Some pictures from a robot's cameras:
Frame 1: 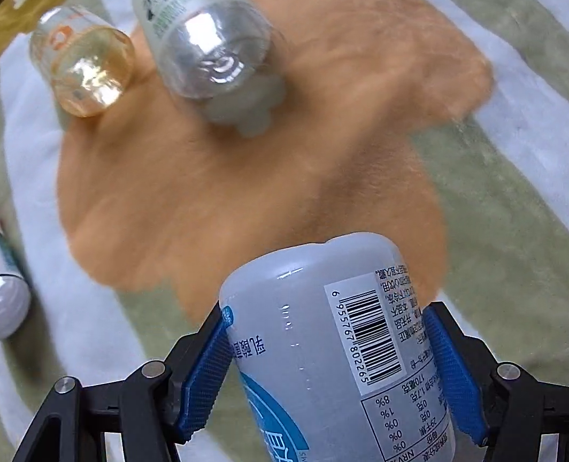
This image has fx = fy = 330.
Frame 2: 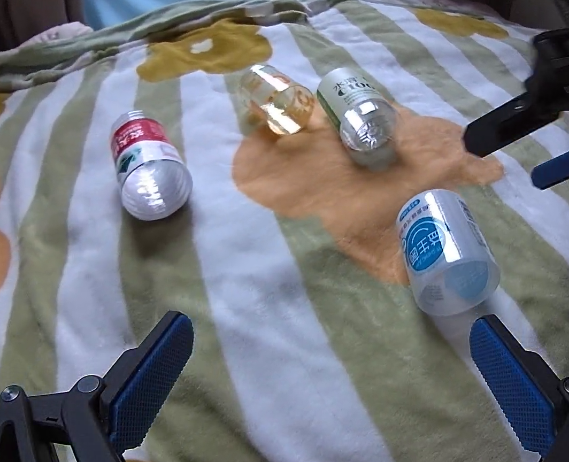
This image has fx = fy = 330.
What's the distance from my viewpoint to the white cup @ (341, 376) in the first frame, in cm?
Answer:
8.1cm
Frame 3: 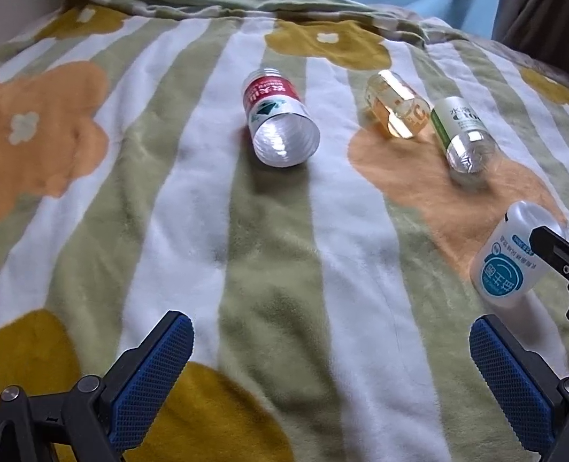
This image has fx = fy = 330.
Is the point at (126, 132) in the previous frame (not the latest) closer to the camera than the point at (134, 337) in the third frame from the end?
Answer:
no
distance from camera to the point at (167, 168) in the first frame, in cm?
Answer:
17.4cm
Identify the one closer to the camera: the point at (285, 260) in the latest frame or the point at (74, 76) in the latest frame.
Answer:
the point at (285, 260) in the latest frame
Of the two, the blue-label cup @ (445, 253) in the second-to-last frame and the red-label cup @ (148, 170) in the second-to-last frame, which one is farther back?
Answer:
the red-label cup
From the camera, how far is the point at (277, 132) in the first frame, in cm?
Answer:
16.8cm
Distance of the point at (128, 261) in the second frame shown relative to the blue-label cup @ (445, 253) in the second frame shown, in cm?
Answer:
25.6cm
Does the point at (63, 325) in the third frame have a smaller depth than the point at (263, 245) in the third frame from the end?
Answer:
no
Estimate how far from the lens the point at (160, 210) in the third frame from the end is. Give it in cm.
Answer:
17.0cm
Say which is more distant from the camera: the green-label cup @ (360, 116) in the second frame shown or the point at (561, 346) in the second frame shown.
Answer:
the green-label cup @ (360, 116) in the second frame shown
